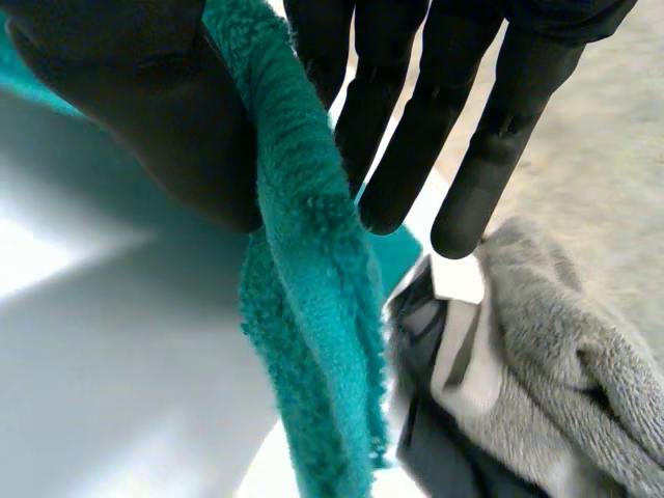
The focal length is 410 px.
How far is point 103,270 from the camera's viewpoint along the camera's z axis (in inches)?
6.93

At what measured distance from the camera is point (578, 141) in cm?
54.7

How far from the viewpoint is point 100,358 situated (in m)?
0.155

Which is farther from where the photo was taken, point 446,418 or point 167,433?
point 446,418

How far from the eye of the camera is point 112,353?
160 mm

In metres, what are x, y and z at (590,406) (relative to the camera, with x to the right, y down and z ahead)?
(0.126, 0.077, 0.195)

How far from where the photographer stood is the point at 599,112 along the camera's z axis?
526 millimetres

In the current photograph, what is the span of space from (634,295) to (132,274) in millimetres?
661

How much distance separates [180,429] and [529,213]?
580mm

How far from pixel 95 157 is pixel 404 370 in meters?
0.218

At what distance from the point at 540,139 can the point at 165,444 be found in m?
0.588

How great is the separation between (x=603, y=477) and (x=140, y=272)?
0.802 feet

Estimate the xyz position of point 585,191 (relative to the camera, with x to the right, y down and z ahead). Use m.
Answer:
(0.357, -0.075, 0.562)

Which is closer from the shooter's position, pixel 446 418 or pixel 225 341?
pixel 225 341

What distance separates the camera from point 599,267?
1.926 feet

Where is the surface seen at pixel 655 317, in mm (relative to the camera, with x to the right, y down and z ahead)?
(466, 103, 578)

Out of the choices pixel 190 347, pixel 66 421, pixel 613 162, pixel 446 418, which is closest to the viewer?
pixel 66 421

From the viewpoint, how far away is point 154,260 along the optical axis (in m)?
0.195

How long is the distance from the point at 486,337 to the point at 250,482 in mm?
140

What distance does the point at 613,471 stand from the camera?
0.627 feet

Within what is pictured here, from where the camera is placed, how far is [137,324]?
0.173m

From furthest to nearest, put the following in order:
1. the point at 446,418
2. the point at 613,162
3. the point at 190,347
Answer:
the point at 613,162
the point at 446,418
the point at 190,347
